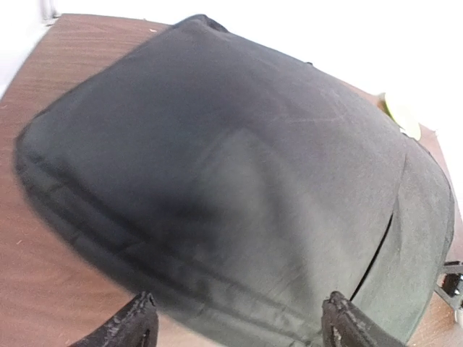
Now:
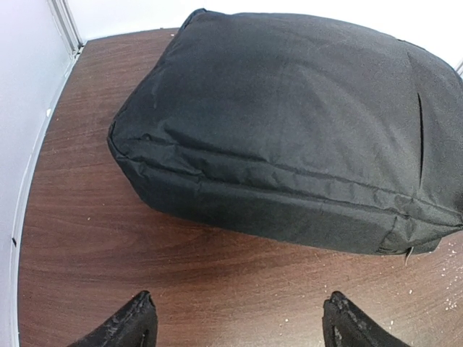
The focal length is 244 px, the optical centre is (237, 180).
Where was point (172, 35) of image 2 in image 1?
[152, 32]
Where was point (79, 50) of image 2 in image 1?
[51, 21]
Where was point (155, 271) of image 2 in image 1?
[84, 315]
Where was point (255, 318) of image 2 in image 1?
out of view
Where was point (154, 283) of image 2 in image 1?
[82, 327]
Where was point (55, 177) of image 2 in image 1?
out of view
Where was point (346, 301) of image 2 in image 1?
on the gripper
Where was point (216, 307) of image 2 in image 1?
out of view
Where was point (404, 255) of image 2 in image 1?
hidden
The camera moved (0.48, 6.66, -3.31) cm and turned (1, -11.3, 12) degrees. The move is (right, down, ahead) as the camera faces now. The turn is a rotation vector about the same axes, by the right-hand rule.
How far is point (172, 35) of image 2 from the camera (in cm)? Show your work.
Same point in image 1: (152, 32)
Lens distortion: too large to triangulate
Depth ≈ 42.3 cm
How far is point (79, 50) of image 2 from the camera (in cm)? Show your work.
Same point in image 1: (51, 21)
Lens distortion: too large to triangulate
Depth ≈ 42.7 cm
